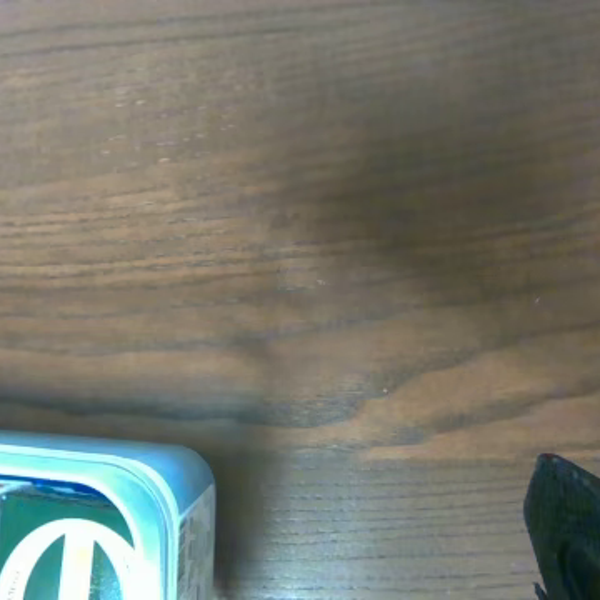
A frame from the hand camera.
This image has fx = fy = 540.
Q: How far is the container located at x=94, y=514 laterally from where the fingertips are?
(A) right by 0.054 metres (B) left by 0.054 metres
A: B
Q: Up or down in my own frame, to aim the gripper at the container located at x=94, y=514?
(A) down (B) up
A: A
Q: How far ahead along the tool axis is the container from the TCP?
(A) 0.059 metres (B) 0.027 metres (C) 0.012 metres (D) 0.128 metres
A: A
